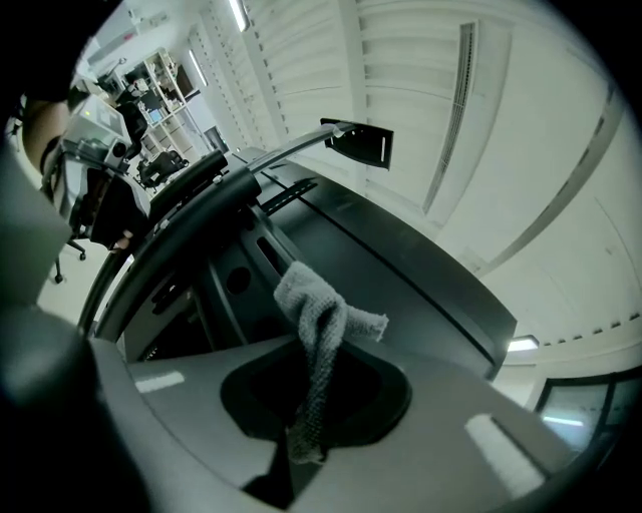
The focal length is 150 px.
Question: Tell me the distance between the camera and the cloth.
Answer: approximately 8.3 centimeters

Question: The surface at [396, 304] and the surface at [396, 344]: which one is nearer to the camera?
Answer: the surface at [396, 344]

